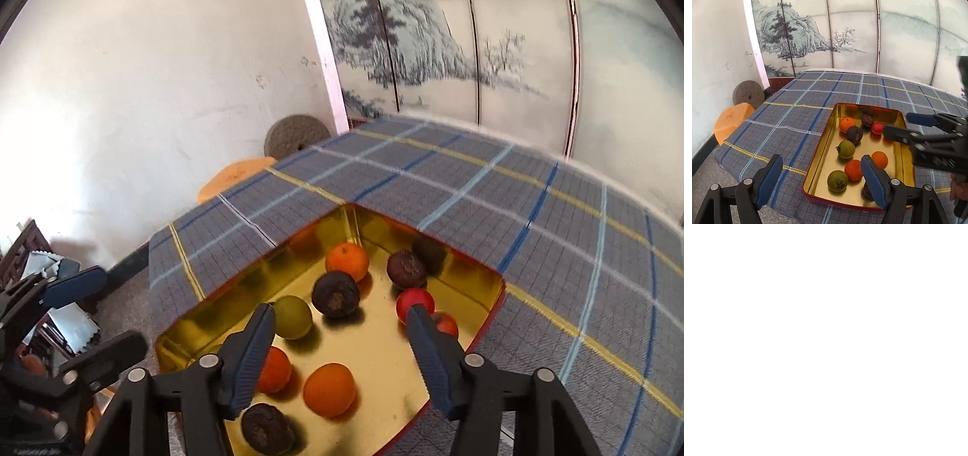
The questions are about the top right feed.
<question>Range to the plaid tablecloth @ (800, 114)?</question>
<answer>about 36.8cm</answer>
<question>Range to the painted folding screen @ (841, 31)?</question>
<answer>about 95.8cm</answer>
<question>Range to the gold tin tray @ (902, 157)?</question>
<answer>about 22.3cm</answer>
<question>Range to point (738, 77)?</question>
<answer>about 123.3cm</answer>
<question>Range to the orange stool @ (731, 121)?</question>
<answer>about 62.9cm</answer>
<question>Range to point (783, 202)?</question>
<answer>about 16.7cm</answer>
